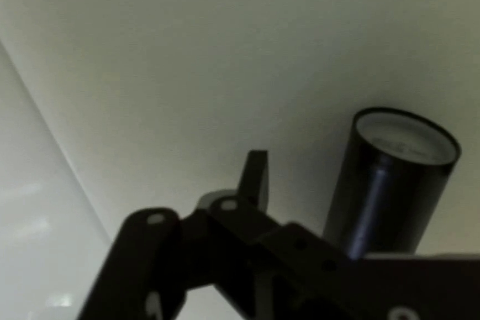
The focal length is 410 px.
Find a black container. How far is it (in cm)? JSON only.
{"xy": [385, 199], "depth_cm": 14.8}
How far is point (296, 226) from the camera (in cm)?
9.8
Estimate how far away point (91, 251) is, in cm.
17.5
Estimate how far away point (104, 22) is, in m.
0.12
